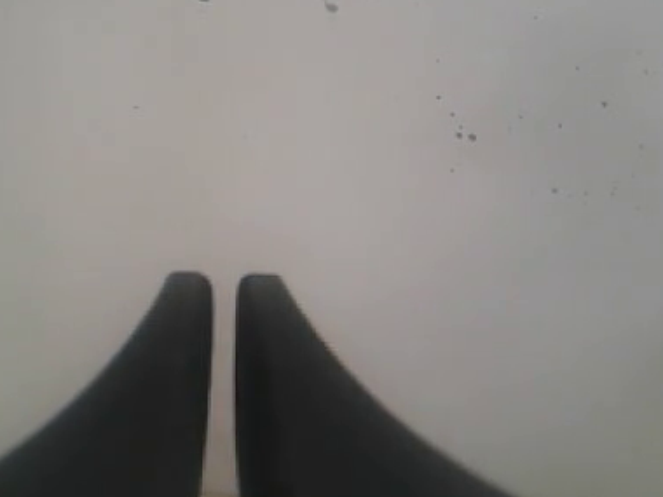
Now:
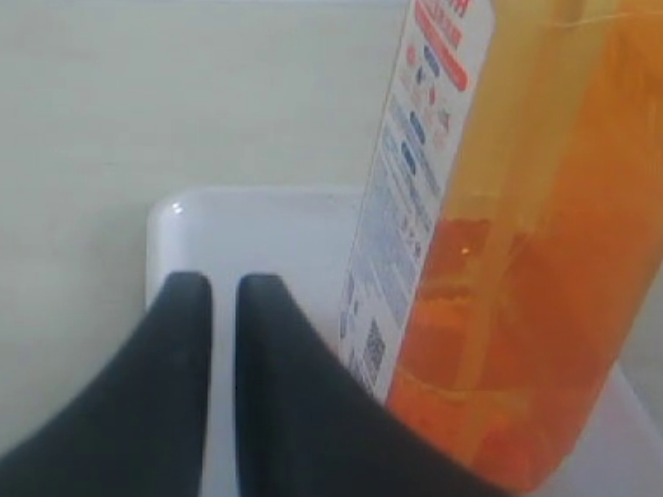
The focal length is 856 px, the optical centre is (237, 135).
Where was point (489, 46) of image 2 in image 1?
out of view
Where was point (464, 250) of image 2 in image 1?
out of view
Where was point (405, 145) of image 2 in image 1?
out of view
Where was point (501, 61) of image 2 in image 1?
out of view
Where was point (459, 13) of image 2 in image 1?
out of view
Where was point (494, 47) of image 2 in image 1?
out of view
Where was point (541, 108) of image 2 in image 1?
out of view
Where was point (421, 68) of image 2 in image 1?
out of view
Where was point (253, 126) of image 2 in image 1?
out of view
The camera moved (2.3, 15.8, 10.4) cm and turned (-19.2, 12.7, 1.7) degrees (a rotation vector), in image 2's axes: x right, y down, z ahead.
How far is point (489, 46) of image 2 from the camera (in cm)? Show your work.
Match in image 1: out of view, so can't triangulate
Depth ~ 22.9 cm
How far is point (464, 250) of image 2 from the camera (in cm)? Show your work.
Match in image 1: out of view, so can't triangulate
Depth ~ 26.0 cm
